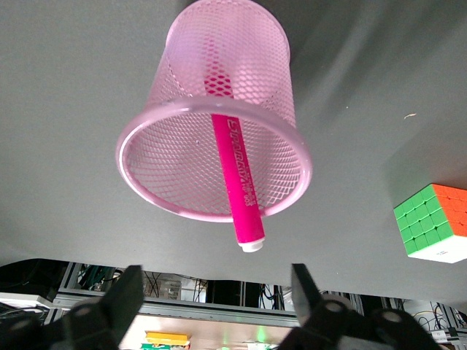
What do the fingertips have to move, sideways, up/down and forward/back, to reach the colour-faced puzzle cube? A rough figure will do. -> 209 mm to the right, 11 mm up and 122 mm forward.
